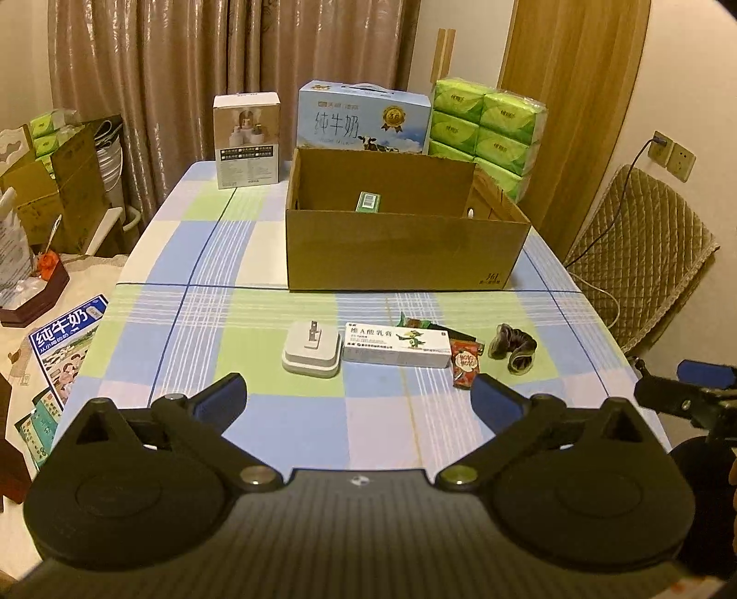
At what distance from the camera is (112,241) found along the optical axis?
115.3 centimetres

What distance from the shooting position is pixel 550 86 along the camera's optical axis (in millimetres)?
685

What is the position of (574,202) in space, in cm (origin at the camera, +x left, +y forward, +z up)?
(-72.3, 97.0, 30.6)

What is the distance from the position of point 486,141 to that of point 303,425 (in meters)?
0.705

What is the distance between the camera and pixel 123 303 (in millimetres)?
411

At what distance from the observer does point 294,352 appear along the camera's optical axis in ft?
1.190

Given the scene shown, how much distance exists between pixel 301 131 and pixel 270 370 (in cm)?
52.0

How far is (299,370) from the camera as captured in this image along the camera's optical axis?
36.9 centimetres

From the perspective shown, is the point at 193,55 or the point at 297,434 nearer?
the point at 297,434

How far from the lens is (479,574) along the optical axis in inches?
1.39

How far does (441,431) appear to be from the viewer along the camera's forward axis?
13.26 inches

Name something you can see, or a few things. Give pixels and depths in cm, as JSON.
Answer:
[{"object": "green packet", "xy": [411, 321], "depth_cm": 43.5}, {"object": "dark scrunchie", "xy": [515, 346], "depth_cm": 41.2}, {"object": "checked bench", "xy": [151, 322], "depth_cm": 39.5}, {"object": "long white ointment box", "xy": [397, 344], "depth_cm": 38.8}, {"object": "white charger plug", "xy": [312, 351], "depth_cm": 36.6}, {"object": "open cardboard box", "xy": [395, 248], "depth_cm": 43.5}]

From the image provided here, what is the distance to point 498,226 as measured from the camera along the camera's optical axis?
427mm

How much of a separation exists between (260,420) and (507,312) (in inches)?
14.85

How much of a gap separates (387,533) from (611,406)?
0.073 metres

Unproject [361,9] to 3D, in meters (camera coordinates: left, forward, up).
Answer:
(-0.007, 1.127, 1.246)

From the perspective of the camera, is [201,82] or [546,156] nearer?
[546,156]

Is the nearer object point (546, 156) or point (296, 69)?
point (546, 156)
